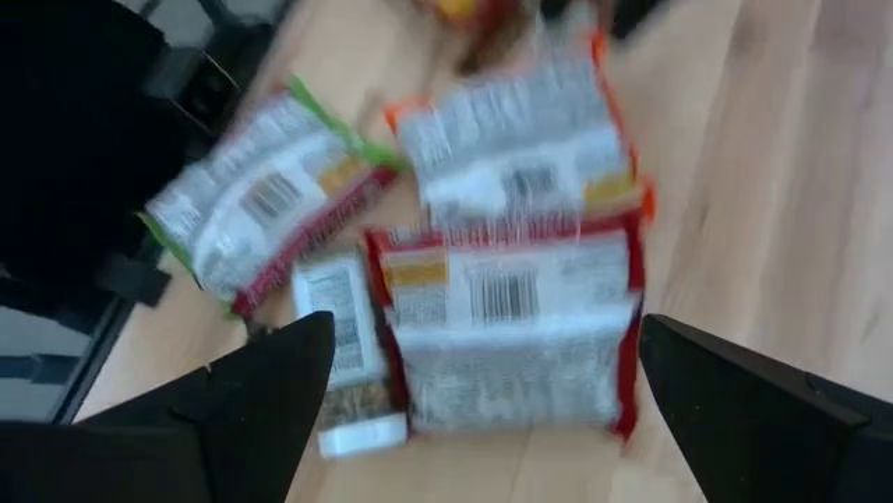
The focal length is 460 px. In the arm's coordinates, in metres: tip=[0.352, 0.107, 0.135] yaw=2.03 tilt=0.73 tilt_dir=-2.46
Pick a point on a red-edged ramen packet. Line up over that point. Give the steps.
Red-edged ramen packet: at (509, 336)
Going straight down, the gripper lands at: (514, 370)
Offset right in the picture ≈ -0.001 m
Offset up in the picture ≈ 0.014 m
Picture right, in the arm's axes = (cos(yaw), sin(yaw)) = (cos(2.03), sin(2.03)) = (-0.443, 0.896)
Picture up, in the arm's axes = (-sin(yaw), cos(yaw)) = (-0.896, -0.443)
Move = offset right · picture right + offset up · picture up = -0.001 · (-0.443, 0.896) + 0.014 · (-0.896, -0.443) = (-0.012, -0.007) m
Goal = tip + move = (0.352, 0.107) + (-0.012, -0.007) = (0.340, 0.100) m
Length of the move = √((-0.012)² + (-0.007)²) = 0.014 m
Lined up before the move (within 0.02 m)? 0.014 < 0.02, so yes
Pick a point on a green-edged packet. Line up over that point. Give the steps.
Green-edged packet: at (258, 203)
Going straight down, the gripper lands at: (514, 370)
Offset right in the picture ≈ -0.142 m
Offset up in the picture ≈ 0.097 m
Picture right, in the arm's axes = (cos(yaw), sin(yaw)) = (cos(2.03), sin(2.03)) = (-0.443, 0.896)
Picture up, in the arm's axes = (-sin(yaw), cos(yaw)) = (-0.896, -0.443)
Move = offset right · picture right + offset up · picture up = -0.142 · (-0.443, 0.896) + 0.097 · (-0.896, -0.443) = (-0.024, -0.170) m
Goal = tip + move = (0.352, 0.107) + (-0.024, -0.170) = (0.328, -0.063) m
Length of the move = √((-0.024)² + (-0.170)²) = 0.172 m
Lined up before the move (within 0.02 m)? 0.172 ≥ 0.02, so no
